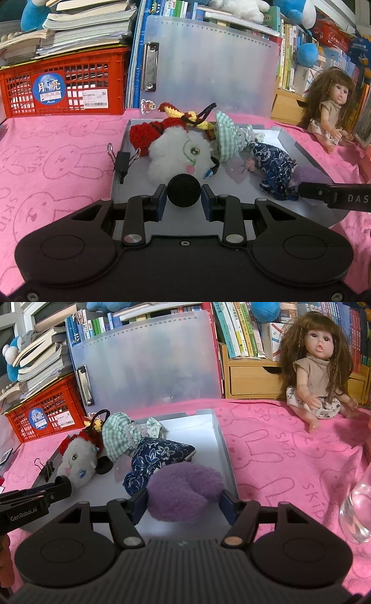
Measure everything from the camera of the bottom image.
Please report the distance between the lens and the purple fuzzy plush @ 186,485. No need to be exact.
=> 13 centimeters
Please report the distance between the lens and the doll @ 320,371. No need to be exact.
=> 24 centimeters
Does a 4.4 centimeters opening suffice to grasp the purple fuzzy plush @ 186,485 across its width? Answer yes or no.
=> no
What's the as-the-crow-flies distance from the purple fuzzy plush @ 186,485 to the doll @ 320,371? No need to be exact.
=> 34 centimeters
